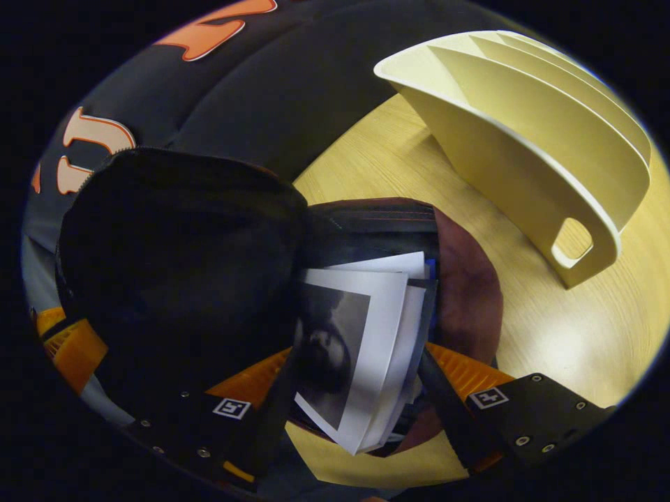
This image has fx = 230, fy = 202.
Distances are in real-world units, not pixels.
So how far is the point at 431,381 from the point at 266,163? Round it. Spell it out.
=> twenty inches
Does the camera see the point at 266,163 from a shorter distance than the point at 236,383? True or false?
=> false
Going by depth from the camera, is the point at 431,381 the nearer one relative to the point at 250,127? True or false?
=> true
